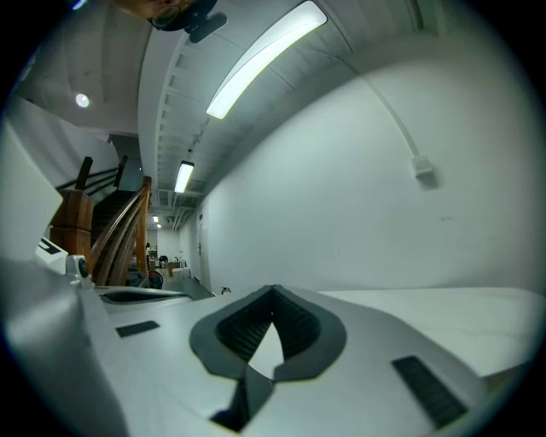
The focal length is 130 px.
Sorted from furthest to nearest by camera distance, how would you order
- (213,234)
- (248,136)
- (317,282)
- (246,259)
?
(213,234)
(248,136)
(246,259)
(317,282)

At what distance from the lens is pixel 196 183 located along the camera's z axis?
281.8 cm

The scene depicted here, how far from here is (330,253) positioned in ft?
2.43

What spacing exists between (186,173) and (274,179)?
1.64 m

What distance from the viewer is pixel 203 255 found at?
271.3 cm

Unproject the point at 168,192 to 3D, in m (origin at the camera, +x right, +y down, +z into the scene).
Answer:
(-2.531, -0.669, 2.546)

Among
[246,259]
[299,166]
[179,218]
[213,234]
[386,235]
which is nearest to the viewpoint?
[386,235]

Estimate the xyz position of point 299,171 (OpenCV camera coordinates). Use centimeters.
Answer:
(19.1, -37.2, 94.4)

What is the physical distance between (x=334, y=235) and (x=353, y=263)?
7.54 inches

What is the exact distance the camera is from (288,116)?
104.7 centimetres

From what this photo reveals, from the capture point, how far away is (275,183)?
3.669 feet

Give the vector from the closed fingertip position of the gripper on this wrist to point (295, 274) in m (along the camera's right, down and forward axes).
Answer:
(0.168, 0.352, 0.808)

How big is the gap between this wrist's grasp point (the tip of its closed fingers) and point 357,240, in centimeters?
70.4

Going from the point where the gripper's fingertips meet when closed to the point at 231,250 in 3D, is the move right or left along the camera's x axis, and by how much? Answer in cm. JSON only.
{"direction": "left", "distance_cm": 56.6}

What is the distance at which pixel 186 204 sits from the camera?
3509 millimetres

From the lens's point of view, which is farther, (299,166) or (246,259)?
(246,259)

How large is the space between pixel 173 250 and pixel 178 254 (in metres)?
0.28

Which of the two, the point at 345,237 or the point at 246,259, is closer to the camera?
the point at 345,237

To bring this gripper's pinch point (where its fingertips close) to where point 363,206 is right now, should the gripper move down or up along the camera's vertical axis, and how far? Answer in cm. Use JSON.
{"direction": "up", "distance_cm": 13.1}

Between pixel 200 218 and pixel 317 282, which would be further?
pixel 200 218

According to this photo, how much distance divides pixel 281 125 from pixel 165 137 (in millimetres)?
1664

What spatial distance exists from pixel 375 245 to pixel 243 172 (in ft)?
5.03

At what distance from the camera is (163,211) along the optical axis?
12.206 feet

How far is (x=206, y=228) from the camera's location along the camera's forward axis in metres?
2.54

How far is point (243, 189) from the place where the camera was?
1.52m

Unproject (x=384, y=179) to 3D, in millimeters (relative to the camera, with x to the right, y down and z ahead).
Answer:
(578, -214, 538)

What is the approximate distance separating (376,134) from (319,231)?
69.7 centimetres
